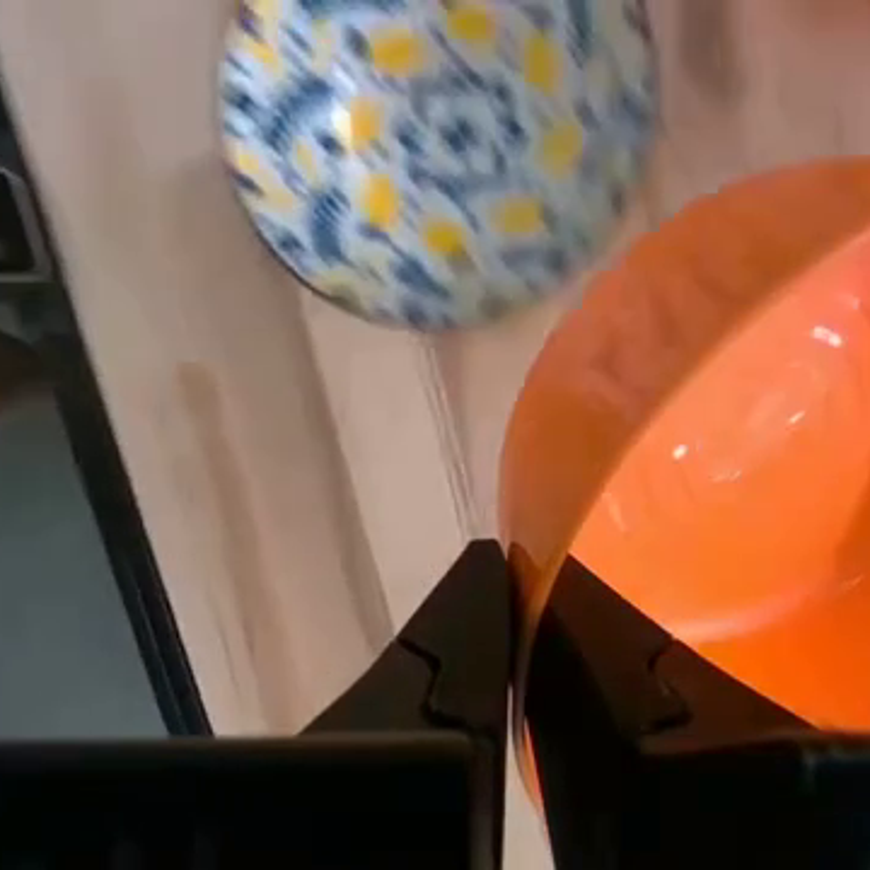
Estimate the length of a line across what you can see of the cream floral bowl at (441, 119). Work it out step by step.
Physical span ≈ 12.9 cm
Edge pixels: (230, 164), (639, 164)
Apparent span = 639 - 230 = 409 px
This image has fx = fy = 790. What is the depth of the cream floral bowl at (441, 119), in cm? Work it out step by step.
Distance = focal length · physical span / apparent span = 790 · 12.9 / 409 = 24.9 cm
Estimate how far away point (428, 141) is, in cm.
26.0
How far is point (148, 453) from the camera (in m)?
0.321
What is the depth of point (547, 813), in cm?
8.5
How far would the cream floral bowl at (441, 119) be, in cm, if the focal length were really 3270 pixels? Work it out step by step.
Distance = focal length · physical span / apparent span = 3270 · 12.9 / 409 = 103.1 cm
